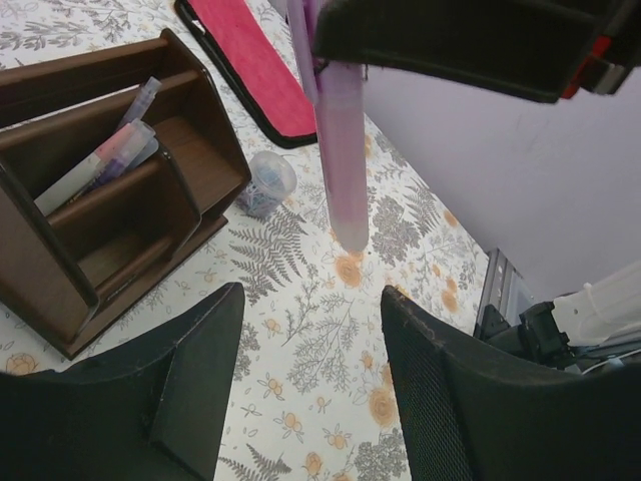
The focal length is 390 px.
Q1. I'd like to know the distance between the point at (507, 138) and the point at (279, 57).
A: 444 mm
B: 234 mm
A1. A

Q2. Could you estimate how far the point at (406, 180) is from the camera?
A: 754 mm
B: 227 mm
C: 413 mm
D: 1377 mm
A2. A

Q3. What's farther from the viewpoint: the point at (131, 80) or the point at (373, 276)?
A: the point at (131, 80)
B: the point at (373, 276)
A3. B

